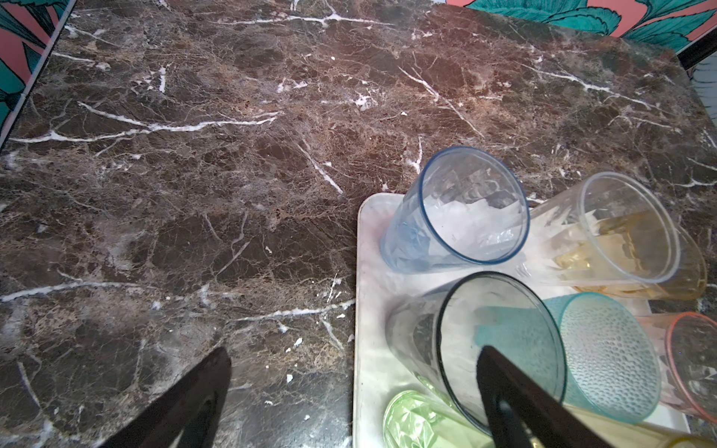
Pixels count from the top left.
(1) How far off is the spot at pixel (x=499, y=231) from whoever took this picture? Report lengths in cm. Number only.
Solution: 19.0
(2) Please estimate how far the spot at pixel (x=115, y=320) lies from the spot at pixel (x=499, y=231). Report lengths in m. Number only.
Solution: 0.349
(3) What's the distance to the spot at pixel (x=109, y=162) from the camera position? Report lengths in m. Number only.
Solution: 0.285
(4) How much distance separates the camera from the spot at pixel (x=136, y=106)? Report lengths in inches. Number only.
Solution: 12.3
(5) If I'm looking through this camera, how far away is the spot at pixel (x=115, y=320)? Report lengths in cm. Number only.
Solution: 24.0
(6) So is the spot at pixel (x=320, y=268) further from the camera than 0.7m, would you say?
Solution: No.
